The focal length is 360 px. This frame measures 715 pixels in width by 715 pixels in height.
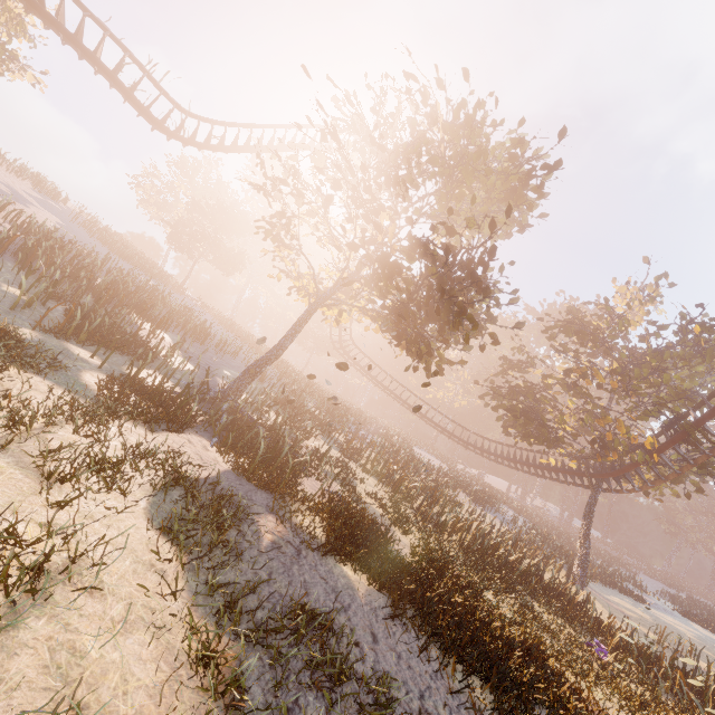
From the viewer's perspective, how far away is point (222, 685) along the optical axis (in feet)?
12.0

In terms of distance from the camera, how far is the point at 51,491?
15.9 ft

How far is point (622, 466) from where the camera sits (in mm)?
21797

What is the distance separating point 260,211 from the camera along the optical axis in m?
49.0

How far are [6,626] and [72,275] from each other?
16000 millimetres

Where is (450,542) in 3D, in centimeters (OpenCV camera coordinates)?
(368, 730, 1412)

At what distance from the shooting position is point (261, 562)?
6031 mm

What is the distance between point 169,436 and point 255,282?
196ft

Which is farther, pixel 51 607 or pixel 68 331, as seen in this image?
pixel 68 331

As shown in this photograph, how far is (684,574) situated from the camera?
235 ft

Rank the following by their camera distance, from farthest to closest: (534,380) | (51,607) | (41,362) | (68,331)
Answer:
(534,380) → (68,331) → (41,362) → (51,607)

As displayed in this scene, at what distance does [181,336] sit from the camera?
19.2m

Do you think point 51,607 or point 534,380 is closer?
point 51,607

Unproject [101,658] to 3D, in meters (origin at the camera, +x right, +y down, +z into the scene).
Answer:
(-2.33, 2.74, 3.25)

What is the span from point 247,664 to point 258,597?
5.20ft

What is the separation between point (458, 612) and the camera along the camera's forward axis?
8070mm

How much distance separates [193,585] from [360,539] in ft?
16.1

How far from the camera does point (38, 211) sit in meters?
24.1

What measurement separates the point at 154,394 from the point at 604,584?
3783 cm

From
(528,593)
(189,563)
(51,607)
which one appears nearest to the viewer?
(51,607)

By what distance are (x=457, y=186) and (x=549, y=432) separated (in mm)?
17529

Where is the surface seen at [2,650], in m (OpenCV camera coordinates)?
(-2.87, 2.38, 2.90)

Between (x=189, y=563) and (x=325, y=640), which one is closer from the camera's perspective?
(x=189, y=563)
